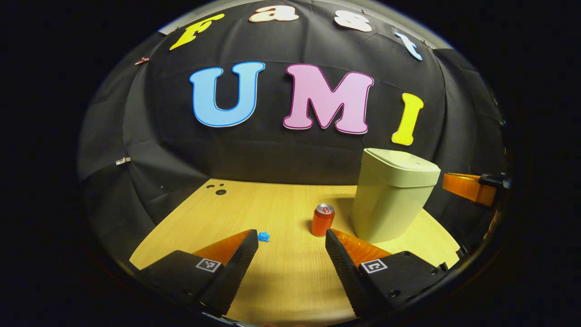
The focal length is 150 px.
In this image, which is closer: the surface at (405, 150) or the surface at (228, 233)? The surface at (228, 233) is nearer.
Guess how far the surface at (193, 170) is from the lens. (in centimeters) Roughly 66.3 centimetres from the viewpoint.
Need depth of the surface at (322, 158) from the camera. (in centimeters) It's about 63.7 centimetres away.
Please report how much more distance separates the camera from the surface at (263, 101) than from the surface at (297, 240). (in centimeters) Approximately 11.5 centimetres.
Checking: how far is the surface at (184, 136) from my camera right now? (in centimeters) That's 55.2 centimetres.
